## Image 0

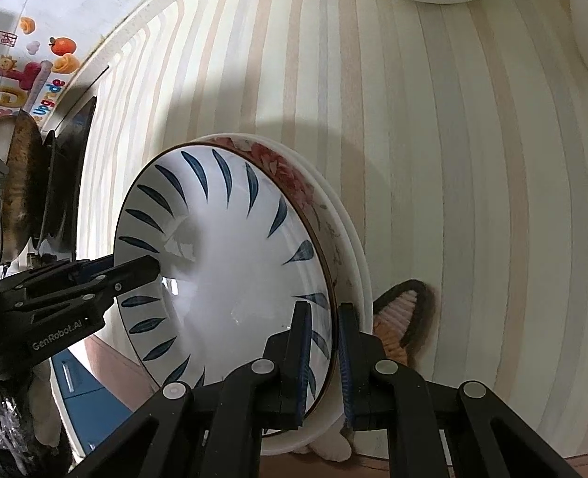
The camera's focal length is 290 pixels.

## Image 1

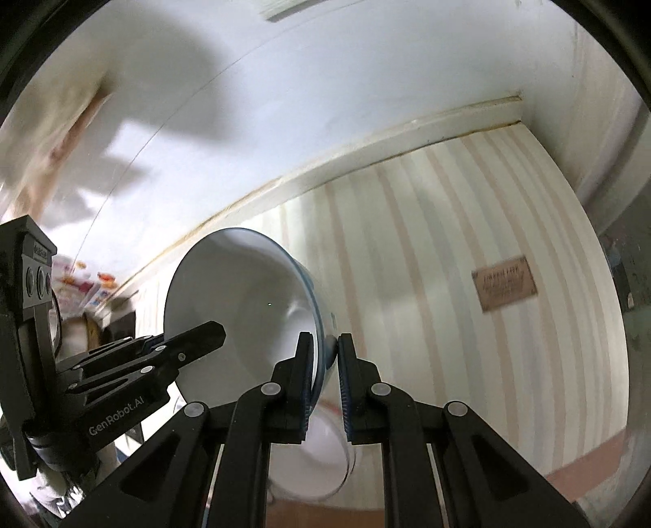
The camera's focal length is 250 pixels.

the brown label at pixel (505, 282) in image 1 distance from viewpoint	235 mm
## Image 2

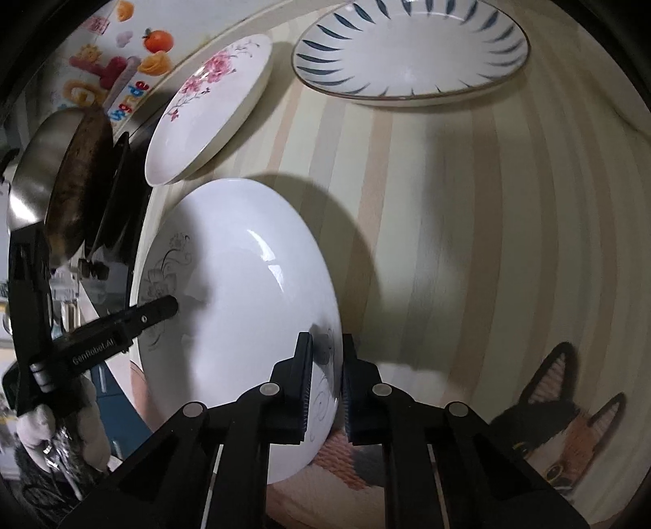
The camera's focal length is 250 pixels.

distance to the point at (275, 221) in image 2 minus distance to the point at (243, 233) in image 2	-24 mm
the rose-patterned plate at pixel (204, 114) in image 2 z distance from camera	242 mm
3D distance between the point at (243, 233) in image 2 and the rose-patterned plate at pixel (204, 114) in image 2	210 mm
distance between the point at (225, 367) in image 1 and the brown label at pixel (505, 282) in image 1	289 mm
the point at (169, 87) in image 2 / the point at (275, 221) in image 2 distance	457 mm
